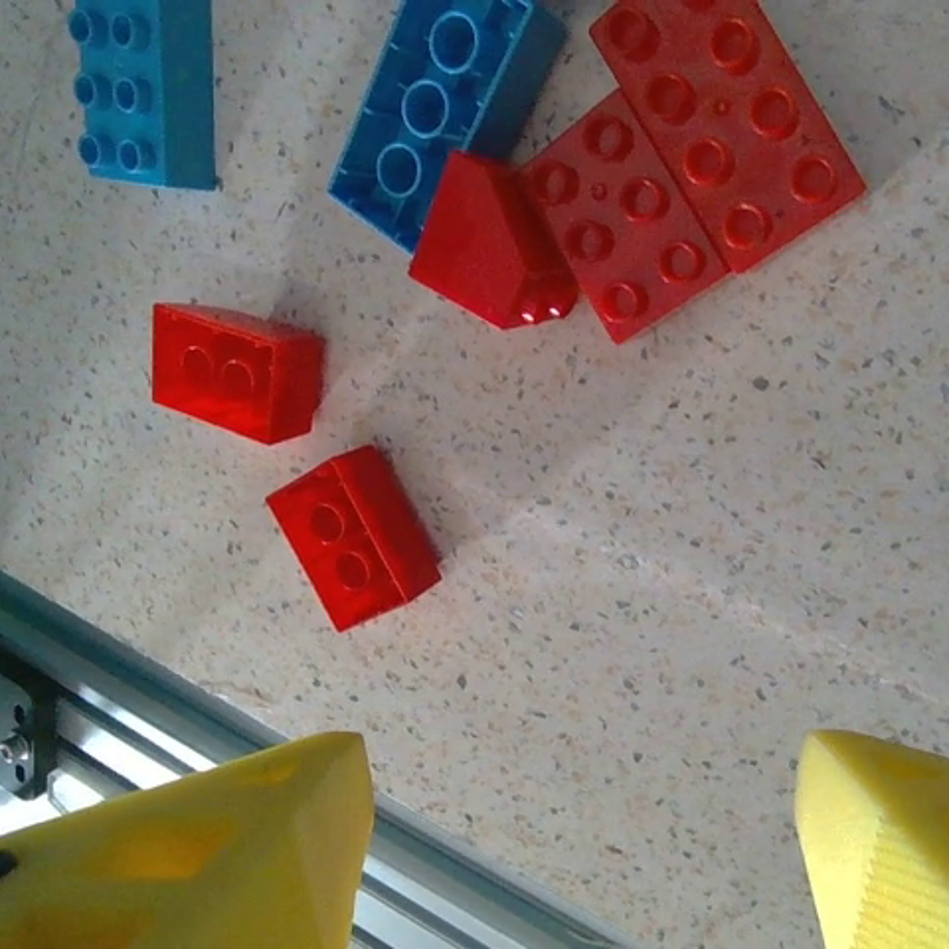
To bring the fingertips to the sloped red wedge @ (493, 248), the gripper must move 2.0 cm left, 4.2 cm up and 11.4 cm forward.
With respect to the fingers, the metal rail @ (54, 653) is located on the left.
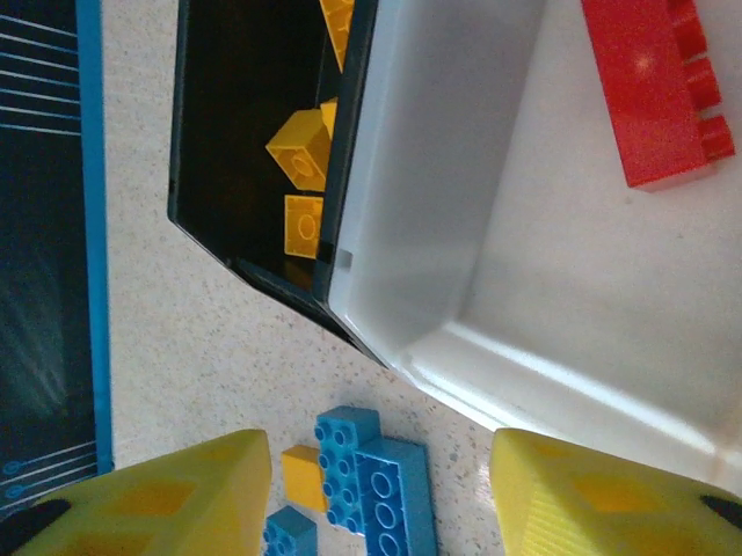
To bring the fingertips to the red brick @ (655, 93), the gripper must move 8.5 cm right, 6.3 cm up and 8.1 cm forward.
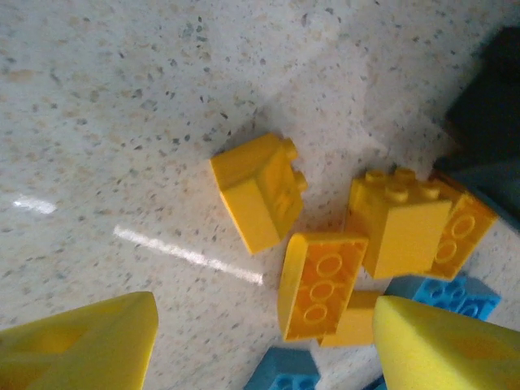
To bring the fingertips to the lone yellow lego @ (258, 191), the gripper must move 0.2 cm left, 2.4 cm up and 3.1 cm forward.
